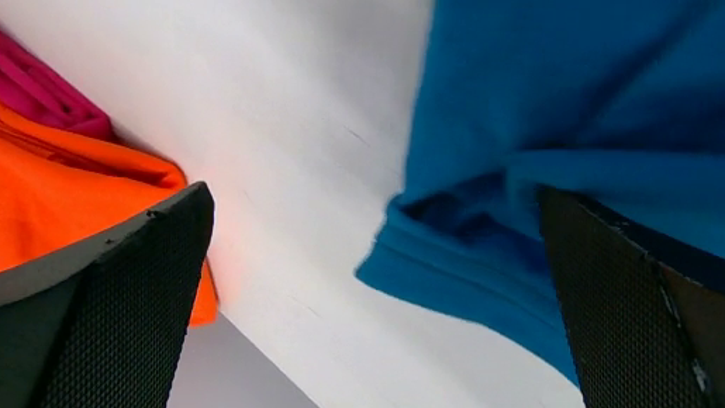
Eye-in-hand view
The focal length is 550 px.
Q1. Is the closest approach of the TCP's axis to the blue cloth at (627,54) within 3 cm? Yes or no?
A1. No.

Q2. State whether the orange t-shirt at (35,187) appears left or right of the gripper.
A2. Left.

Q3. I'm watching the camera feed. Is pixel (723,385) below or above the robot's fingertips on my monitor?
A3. Below.

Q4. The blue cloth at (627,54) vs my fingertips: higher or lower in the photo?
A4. Higher.

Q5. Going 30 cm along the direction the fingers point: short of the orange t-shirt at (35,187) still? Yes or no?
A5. No.

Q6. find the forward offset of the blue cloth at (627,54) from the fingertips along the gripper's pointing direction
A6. About 8 mm.

